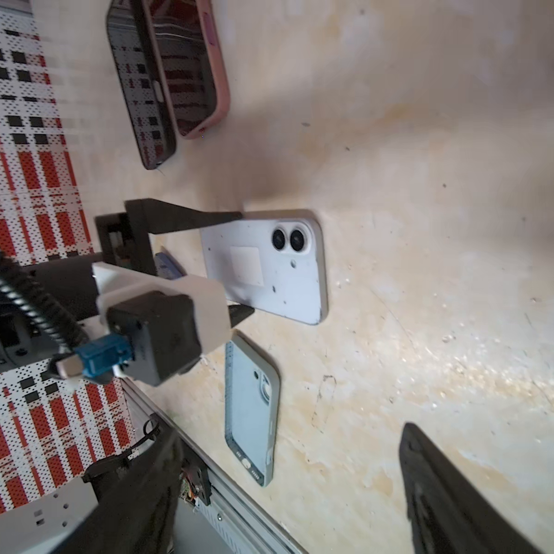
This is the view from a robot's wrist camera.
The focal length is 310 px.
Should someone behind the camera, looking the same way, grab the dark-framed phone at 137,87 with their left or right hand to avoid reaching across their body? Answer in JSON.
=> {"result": "left"}
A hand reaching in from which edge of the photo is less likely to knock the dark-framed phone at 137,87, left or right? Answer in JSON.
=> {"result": "right"}
